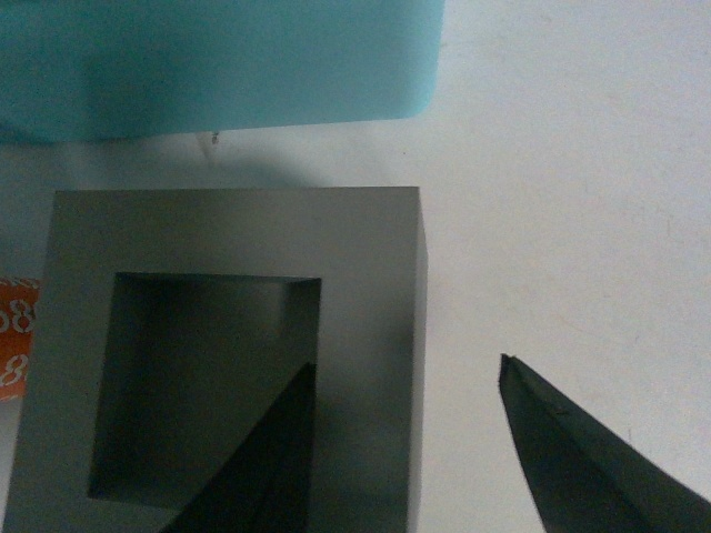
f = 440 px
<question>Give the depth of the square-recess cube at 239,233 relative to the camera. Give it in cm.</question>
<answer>Somewhere near 10.2 cm.</answer>
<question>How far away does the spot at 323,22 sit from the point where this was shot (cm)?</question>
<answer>Roughly 11.5 cm from the viewpoint.</answer>
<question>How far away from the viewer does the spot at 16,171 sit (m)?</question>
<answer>The spot at 16,171 sits about 0.209 m away.</answer>
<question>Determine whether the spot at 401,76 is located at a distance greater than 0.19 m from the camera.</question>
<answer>Nope</answer>
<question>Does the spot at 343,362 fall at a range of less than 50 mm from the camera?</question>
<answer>Nope</answer>
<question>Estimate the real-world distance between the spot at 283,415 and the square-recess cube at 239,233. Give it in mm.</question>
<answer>Close to 43 mm.</answer>
